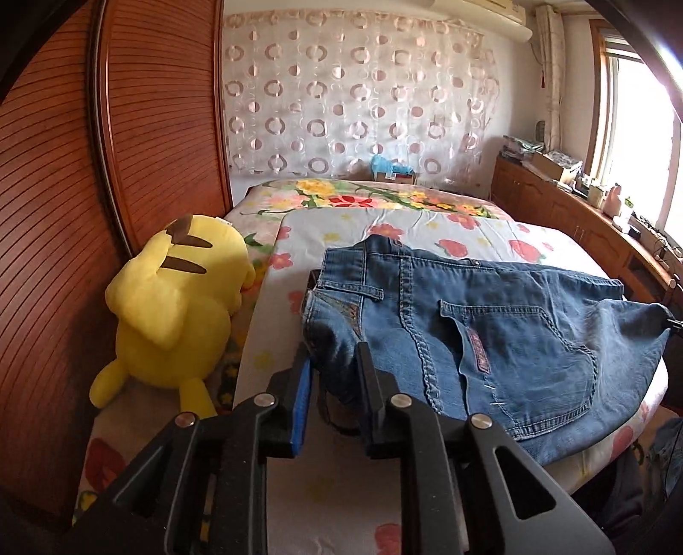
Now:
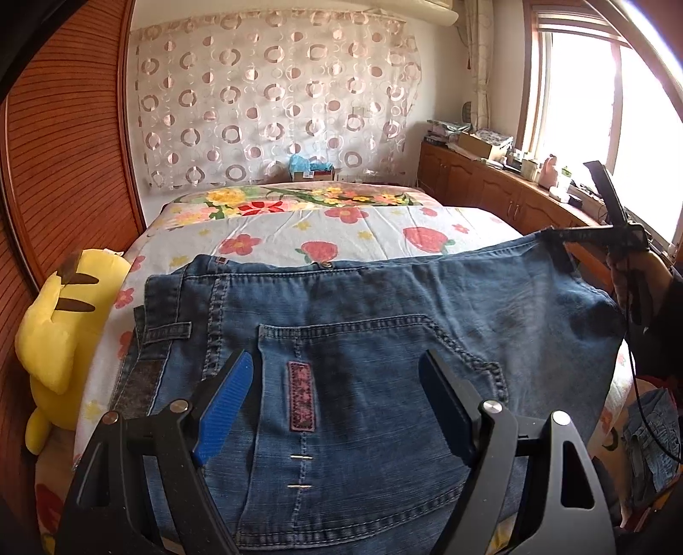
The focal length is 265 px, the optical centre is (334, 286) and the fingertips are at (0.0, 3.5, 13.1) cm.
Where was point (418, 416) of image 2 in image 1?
[545, 372]
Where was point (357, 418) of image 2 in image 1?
[512, 370]
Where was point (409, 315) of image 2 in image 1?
[532, 306]
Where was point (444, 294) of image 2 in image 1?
[550, 295]
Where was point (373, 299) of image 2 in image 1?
[510, 291]
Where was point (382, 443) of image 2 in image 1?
[530, 385]
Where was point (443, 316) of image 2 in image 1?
[550, 310]
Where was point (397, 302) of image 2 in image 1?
[524, 296]
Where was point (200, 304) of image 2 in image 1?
[390, 277]
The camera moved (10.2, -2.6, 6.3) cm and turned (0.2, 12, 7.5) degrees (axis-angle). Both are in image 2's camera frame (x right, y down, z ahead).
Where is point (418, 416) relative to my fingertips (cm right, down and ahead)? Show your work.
Same point in image 1: (545, 372)
Lens distortion: noticeable, but triangulation still works here
With the camera's turn undone = (545, 372) rotated by (-0.2, -12, -7.5) degrees = (474, 341)
Parallax in y = 341 − 416 = -75 px
Pixels from centre = 341 − 286 = 55 px
Depth = (focal length × move down − pixels from centre × move ahead) / parallax = (265 × (-2.6) − 55 × 6.3) / (-75) = (-689 − 346.5) / (-75) = -1035.5 / (-75) = 13.8 cm
Right of the camera ≈ 5.0 cm
Down from the camera ≈ 7.7 cm
From the fingertips = (right, down, depth) − fingertips = (5.0, 7.7, 13.8) − (0.0, 3.5, 13.1) = (5.0, 4.2, 0.7) cm
Is that point where the fingertips would close? no
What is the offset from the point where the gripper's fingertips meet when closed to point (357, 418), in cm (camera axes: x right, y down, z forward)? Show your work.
Same point in image 1: (512, 370)
Lens distortion: too large to triangulate
Depth ≈ 13.9 cm
Right of the camera ≈ 1.3 cm
Down from the camera ≈ 7.6 cm
From the fingertips = (right, down, depth) − fingertips = (1.3, 7.6, 13.9) − (0.0, 3.5, 13.1) = (1.3, 4.1, 0.8) cm
Is that point where the fingertips would close? no
